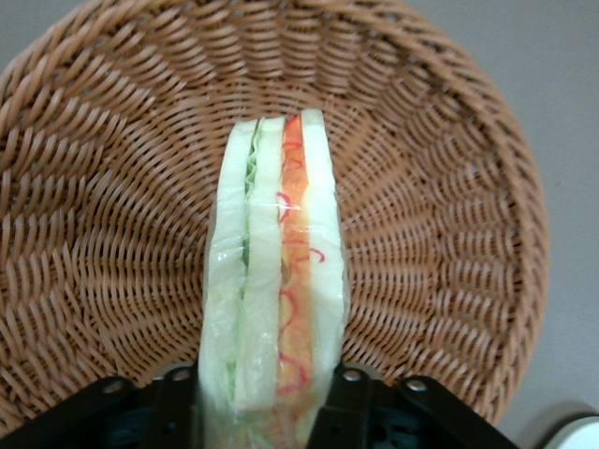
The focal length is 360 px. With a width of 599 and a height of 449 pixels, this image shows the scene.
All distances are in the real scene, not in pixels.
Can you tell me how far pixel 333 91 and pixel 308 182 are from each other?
0.271 ft

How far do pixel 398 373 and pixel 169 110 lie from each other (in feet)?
0.690

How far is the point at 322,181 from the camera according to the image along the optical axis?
14.9 cm

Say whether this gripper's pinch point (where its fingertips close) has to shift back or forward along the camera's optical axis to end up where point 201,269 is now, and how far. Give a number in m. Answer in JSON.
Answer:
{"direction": "forward", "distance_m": 0.053}

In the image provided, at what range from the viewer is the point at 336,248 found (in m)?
0.137

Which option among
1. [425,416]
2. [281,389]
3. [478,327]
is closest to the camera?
[425,416]

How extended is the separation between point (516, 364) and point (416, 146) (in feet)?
0.426

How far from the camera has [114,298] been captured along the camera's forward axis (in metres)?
0.212

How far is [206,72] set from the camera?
0.637ft

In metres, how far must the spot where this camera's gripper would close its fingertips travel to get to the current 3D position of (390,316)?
0.091

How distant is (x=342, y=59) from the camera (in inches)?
7.27

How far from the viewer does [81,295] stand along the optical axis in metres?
0.213

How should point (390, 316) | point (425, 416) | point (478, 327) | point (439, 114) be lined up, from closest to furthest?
point (425, 416) < point (439, 114) < point (478, 327) < point (390, 316)

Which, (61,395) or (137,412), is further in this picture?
(61,395)

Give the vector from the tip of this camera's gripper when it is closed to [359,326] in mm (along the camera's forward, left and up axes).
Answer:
(62, -48, -8)

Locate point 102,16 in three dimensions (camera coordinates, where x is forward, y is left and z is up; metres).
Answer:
(0.153, 0.084, 0.090)

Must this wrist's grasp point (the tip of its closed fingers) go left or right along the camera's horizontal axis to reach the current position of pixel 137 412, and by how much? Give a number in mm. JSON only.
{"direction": "left", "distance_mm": 36}

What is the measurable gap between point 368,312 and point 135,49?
0.189 metres

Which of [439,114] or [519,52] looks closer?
[439,114]

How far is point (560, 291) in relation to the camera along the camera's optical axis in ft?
0.830

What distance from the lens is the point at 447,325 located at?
22.0 cm

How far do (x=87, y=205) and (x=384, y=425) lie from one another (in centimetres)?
19.3

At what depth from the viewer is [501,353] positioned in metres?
0.191

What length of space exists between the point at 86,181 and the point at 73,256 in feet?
0.148

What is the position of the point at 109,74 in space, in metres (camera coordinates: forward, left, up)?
(0.174, 0.093, 0.075)

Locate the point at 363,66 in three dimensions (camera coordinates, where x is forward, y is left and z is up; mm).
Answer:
(185, -32, 83)
